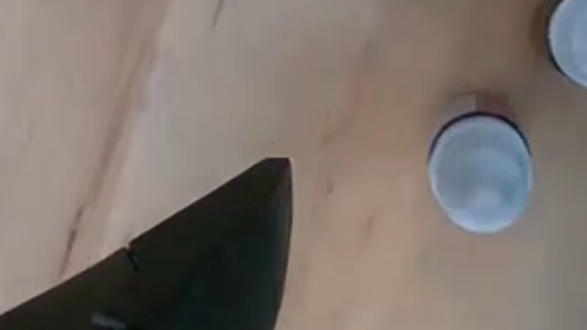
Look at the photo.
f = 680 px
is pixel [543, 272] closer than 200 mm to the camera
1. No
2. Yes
2. Yes
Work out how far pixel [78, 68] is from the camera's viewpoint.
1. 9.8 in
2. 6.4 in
2. 6.4 in
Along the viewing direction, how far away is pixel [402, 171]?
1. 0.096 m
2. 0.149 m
2. 0.149 m
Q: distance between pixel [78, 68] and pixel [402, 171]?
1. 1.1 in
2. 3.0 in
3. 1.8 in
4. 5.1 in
2. 3.0 in
